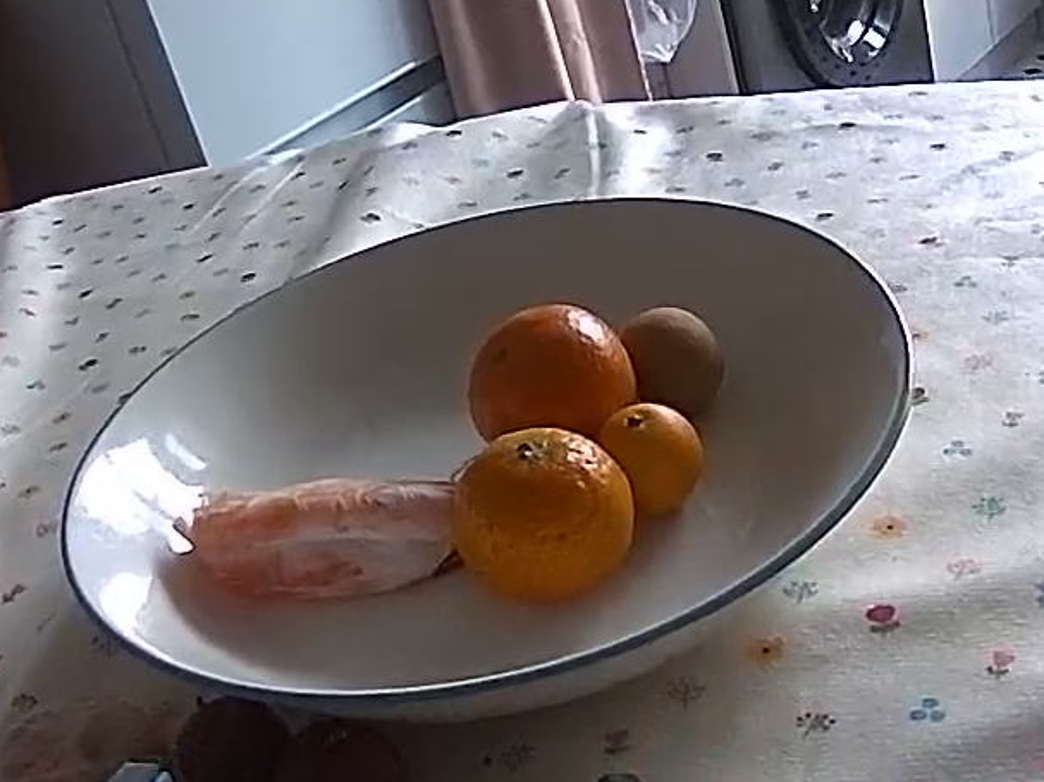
**Question:** Where should a highlight box go to cover the white bowl at column 332, row 375, right or left?
**Answer:** left

**Question:** Which vertical edge of the picture, right or left, is nearest to the white bowl at column 332, row 375?
**Answer:** left

